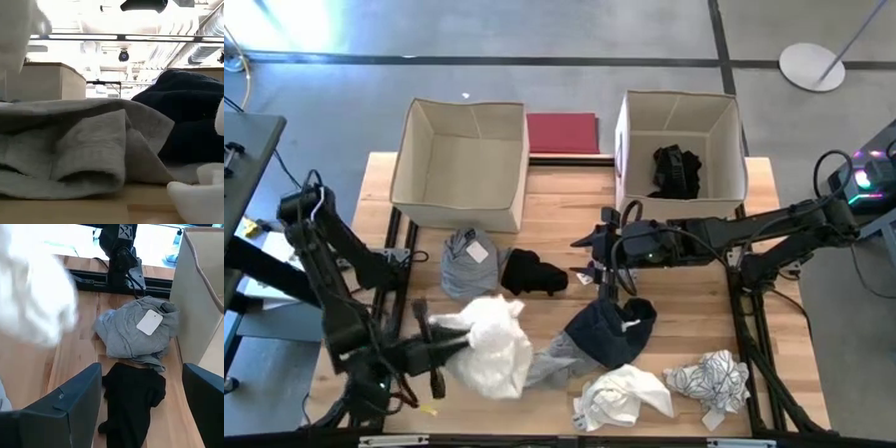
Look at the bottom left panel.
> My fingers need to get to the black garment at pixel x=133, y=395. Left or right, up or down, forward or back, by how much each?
It needs 0.2 cm to the left, 14.8 cm down and 17.5 cm forward.
